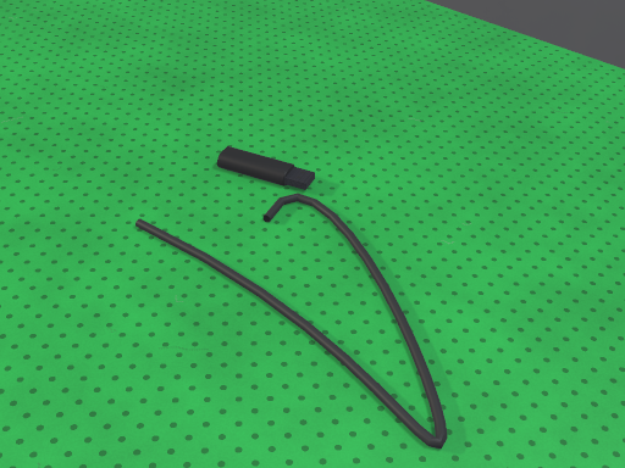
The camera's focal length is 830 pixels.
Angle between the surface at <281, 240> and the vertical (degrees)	90
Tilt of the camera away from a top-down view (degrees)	53
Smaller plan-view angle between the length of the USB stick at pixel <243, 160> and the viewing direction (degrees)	68
